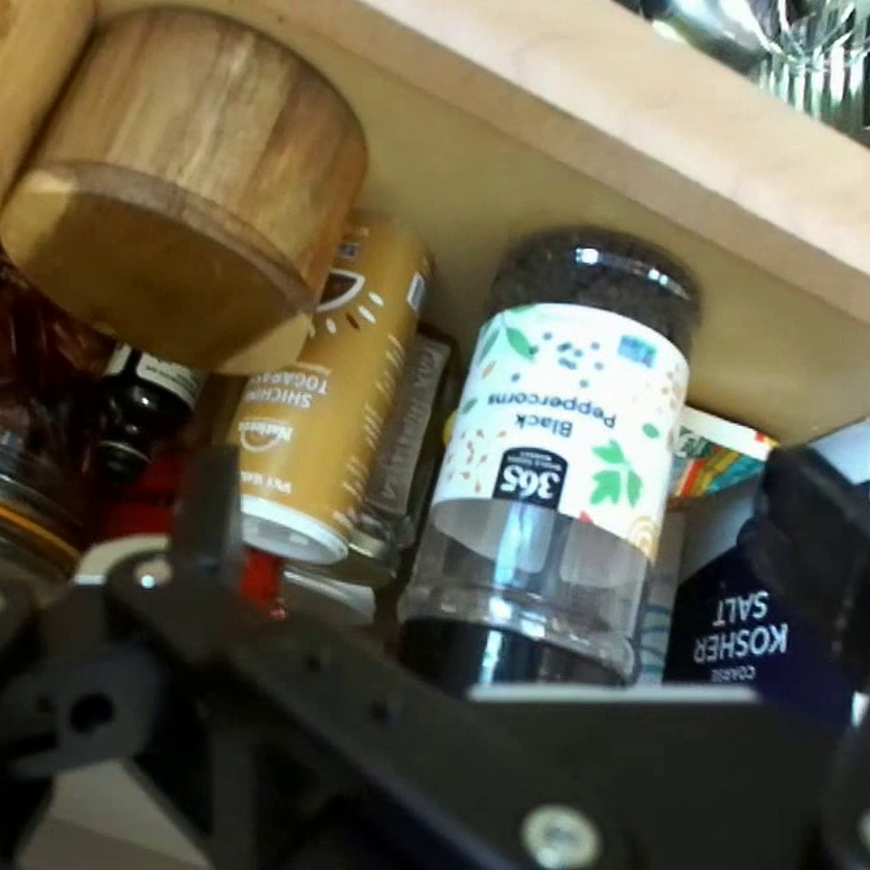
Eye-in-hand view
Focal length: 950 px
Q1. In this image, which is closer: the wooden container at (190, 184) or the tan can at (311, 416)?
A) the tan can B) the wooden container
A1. B

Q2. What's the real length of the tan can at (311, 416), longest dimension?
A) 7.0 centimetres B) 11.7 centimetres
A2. B

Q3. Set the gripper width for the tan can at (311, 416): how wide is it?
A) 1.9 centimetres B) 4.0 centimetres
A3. B

